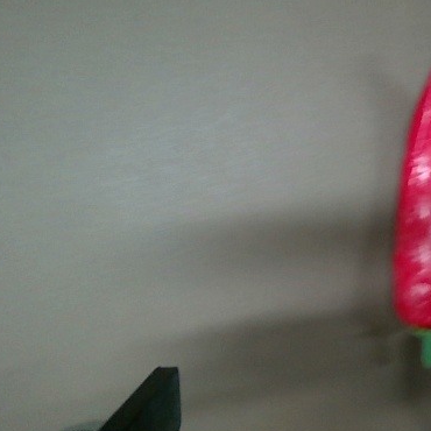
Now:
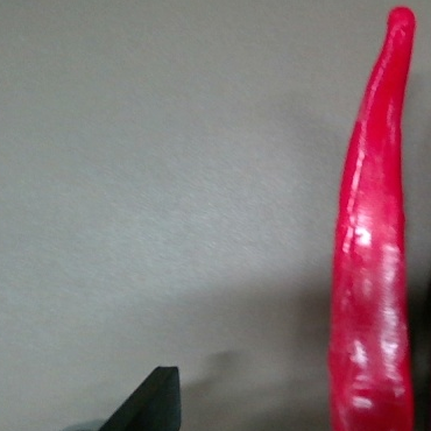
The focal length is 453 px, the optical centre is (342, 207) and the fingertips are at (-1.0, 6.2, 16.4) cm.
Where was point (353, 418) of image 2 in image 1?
[411, 299]
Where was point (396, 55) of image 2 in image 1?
out of view
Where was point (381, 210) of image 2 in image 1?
out of view
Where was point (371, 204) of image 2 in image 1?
out of view
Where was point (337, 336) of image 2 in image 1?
[402, 243]
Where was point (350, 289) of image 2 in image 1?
[412, 211]
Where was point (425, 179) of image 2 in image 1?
out of view
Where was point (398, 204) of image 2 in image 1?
out of view
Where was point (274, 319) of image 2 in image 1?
[351, 230]
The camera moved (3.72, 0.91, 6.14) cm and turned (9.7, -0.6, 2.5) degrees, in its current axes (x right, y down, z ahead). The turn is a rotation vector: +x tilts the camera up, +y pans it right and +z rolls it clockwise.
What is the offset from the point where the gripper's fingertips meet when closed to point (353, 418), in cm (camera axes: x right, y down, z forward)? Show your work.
Same point in image 1: (411, 299)
Lens distortion: small
Without the rotation = (411, 299) rotated by (-9.7, 0.6, -2.5) degrees = (425, 379)
Shift in x = 425 − 353 = 72 px
Pixels from centre = 425 − 342 = 83 px
Depth = (focal length × move right − pixels from centre × move ahead) ÷ shift = (453 × 3.72 − 83 × 6.14) ÷ 72 = (1685.16 − 509.62) ÷ 72 = 1175.54 ÷ 72 = 16.3 cm
Right of the camera = (x − centre x) × depth ÷ focal length = (353 − 342) × 16.3 ÷ 453 = 0.4 cm
Down from the camera = (y − centre y) × depth ÷ focal length = (418 − 207) × 16.3 ÷ 453 = 7.6 cm
Offset = (right, down, depth) − fingertips = (0.4, 7.6, 16.3) − (-1.0, 6.2, 16.4) = (1.4, 1.4, -0.1) cm
Between the fingers? maybe
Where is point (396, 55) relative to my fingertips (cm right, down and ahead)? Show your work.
Same point in image 1: out of view, so can't triangulate
Depth by eye ≈ 15.8 cm
Right of the camera = (x − centre x) × depth ÷ focal length = (396 − 342) × 15.8 ÷ 453 = 1.9 cm
Down from the camera = (y − centre y) × depth ÷ focal length = (55 − 207) × 15.8 ÷ 453 = -5.3 cm
Offset = (right, down, depth) − fingertips = (1.9, -5.3, 15.8) − (-1.0, 6.2, 16.4) = (2.9, -11.5, -0.6) cm
Between the fingers? no
